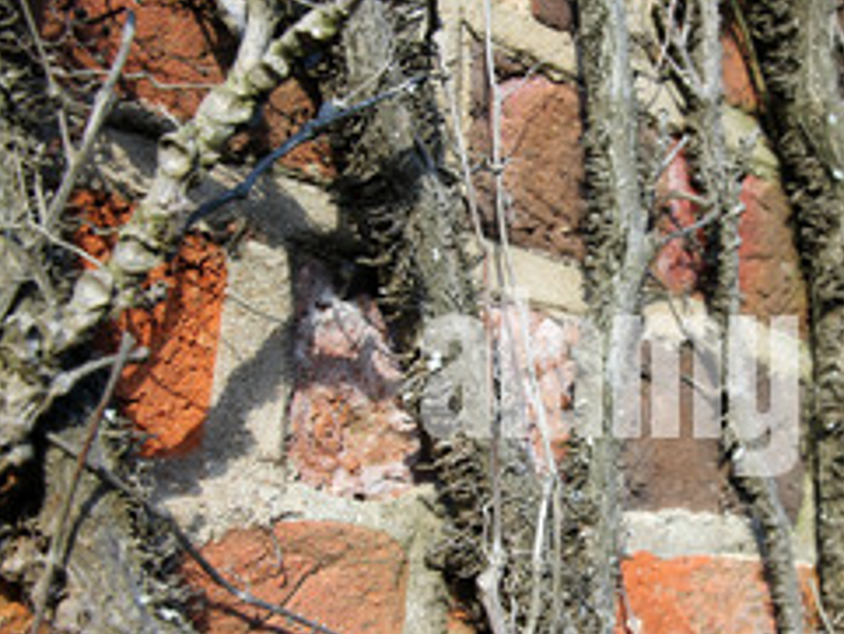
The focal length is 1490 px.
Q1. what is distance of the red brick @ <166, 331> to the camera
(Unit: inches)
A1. Approximately 15.2 in.

